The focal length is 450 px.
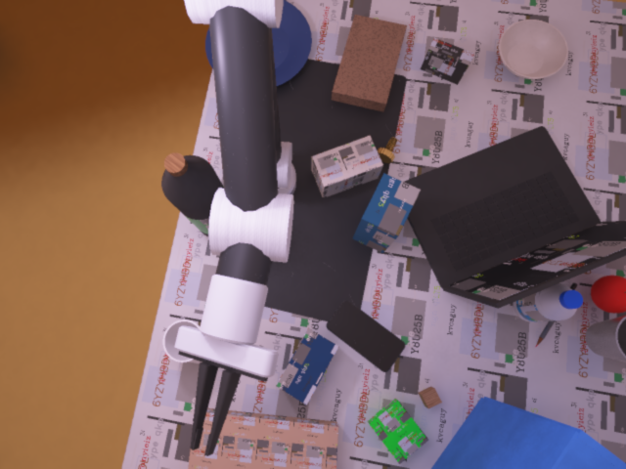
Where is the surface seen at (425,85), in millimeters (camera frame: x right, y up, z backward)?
(243, 323, -1004)

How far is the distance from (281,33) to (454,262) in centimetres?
62.6

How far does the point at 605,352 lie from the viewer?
83.4 cm

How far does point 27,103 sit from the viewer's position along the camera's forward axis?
2011mm

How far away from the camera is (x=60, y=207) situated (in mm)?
1904

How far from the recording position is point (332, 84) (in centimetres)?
100.1

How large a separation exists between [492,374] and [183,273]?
62.6 centimetres

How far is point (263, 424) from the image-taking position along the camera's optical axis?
31.67 inches

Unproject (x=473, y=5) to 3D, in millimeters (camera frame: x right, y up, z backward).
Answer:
(359, 514, -1048)

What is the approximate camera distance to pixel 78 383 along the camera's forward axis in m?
1.75

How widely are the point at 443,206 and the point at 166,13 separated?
1822 mm

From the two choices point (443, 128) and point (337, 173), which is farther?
point (443, 128)

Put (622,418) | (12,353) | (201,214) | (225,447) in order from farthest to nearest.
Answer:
(12,353) > (622,418) > (225,447) > (201,214)

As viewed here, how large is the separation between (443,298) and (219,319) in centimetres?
53.2

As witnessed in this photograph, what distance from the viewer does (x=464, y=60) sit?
93.5 cm

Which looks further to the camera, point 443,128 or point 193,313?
point 443,128

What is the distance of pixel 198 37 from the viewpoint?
209.0cm
